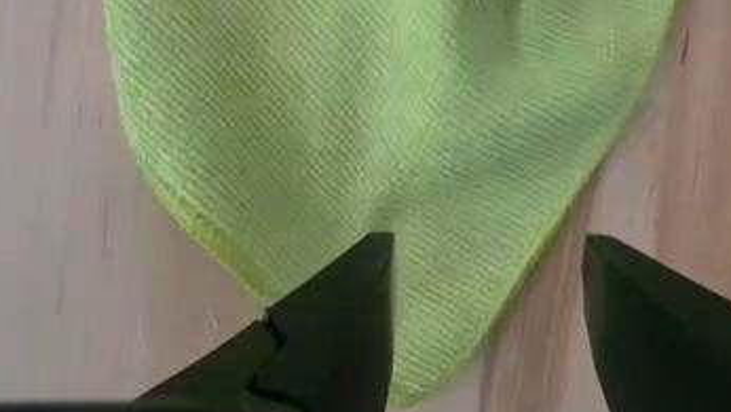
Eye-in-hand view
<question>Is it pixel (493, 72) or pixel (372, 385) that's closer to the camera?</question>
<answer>pixel (372, 385)</answer>
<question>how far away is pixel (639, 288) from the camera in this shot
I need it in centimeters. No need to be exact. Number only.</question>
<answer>8</answer>
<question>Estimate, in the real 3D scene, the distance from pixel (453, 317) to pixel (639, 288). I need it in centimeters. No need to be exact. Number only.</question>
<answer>10</answer>
